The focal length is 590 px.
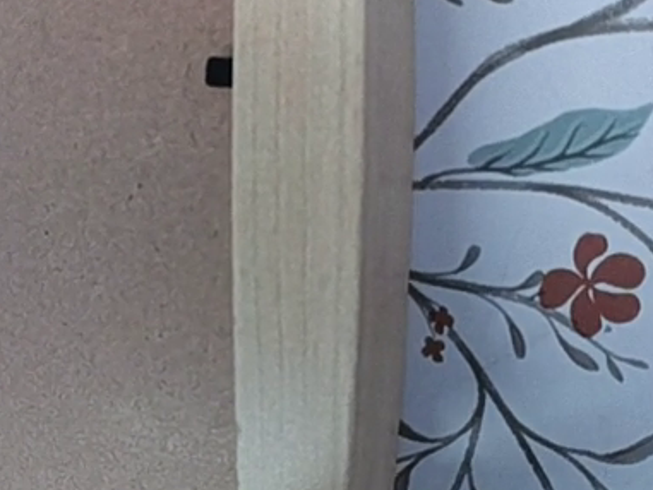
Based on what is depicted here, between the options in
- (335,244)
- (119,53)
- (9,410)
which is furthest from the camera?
(9,410)

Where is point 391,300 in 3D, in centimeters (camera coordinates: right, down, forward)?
(1.0, 0.8, 8.6)

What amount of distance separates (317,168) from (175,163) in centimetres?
3.1

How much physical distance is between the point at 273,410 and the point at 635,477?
6.1cm

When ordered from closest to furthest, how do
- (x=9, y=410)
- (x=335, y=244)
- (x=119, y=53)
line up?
(x=335, y=244) → (x=119, y=53) → (x=9, y=410)

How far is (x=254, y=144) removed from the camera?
74 millimetres

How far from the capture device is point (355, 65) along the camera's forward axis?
0.069 metres

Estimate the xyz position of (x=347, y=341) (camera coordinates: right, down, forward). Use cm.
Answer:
(0.3, 1.2, 7.4)

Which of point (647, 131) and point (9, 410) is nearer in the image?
point (647, 131)

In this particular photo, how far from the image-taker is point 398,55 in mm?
81

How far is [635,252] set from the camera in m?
0.080

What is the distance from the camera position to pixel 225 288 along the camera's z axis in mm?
91

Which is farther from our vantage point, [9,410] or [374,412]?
[9,410]

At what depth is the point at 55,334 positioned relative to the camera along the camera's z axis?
0.349ft

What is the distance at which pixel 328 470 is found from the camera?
76 mm

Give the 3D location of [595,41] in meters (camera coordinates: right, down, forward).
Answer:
(0.041, -0.031, 0.079)

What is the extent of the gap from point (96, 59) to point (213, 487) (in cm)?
8.0

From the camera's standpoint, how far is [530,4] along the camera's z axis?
0.269 feet

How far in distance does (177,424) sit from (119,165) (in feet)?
0.154

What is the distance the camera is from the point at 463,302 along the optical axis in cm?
9.1

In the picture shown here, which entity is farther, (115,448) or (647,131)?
(115,448)
